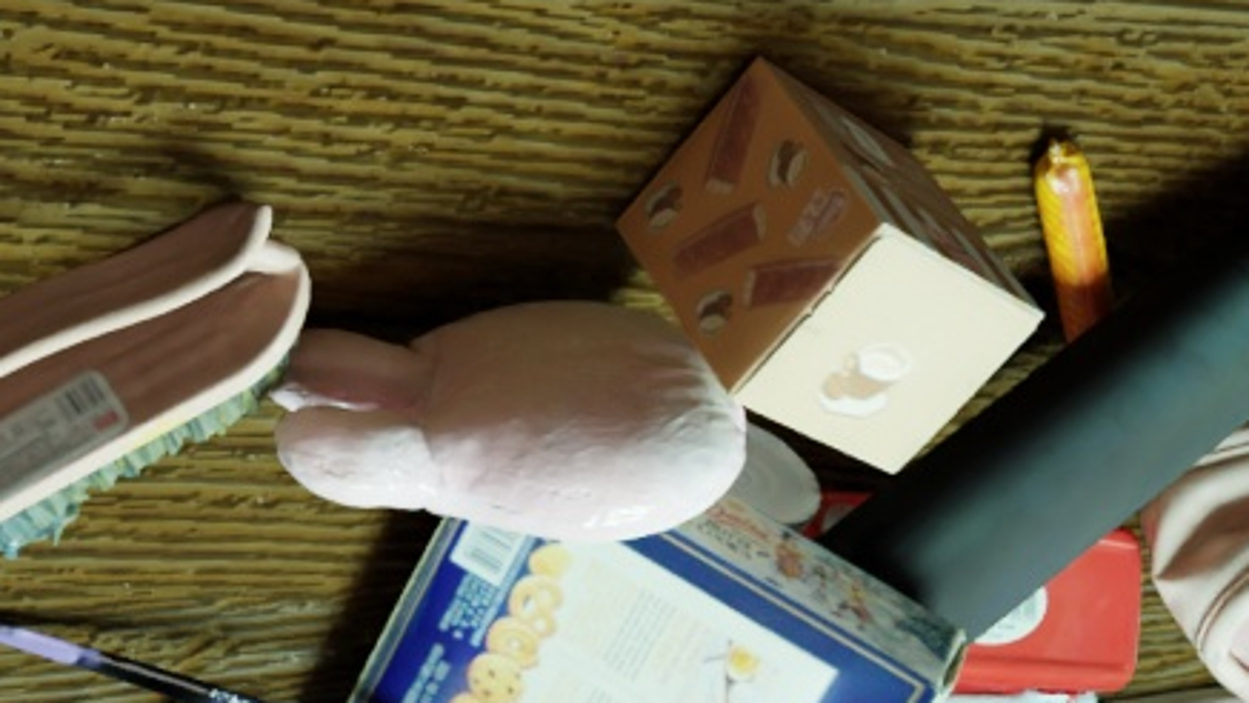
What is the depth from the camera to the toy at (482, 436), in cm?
85.1
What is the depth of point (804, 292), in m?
0.840
